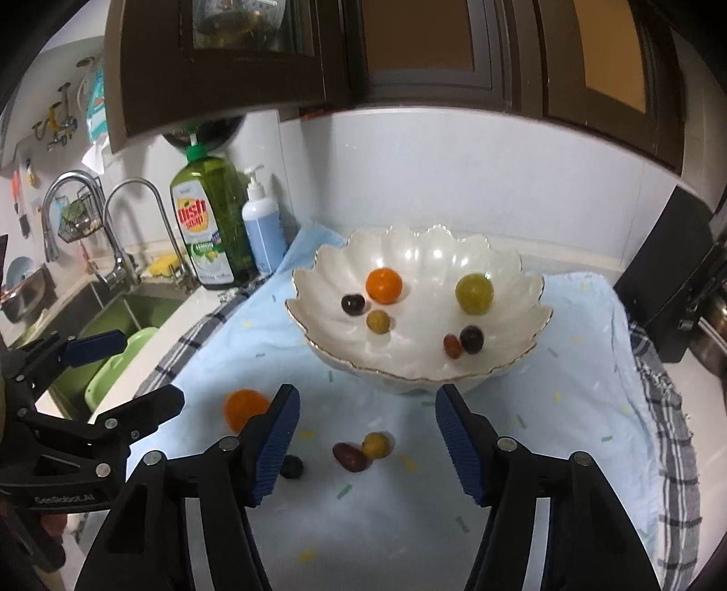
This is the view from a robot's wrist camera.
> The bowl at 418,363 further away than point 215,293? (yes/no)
no
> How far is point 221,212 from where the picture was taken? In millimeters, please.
359
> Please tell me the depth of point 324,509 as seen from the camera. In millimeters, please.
174
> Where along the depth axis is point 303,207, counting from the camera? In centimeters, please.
43.6
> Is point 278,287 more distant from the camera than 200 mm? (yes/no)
yes
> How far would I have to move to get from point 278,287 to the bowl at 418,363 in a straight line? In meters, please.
0.252
